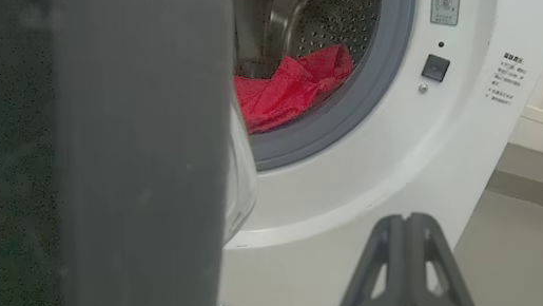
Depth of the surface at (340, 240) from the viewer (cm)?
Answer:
50.8 cm
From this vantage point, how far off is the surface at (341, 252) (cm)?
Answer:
51.3 cm
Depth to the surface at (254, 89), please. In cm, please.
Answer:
55.2 cm
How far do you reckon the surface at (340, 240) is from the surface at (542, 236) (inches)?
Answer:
31.8 in
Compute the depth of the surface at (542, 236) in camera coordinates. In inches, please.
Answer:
42.8 in
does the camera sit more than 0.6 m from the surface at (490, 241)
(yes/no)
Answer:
yes
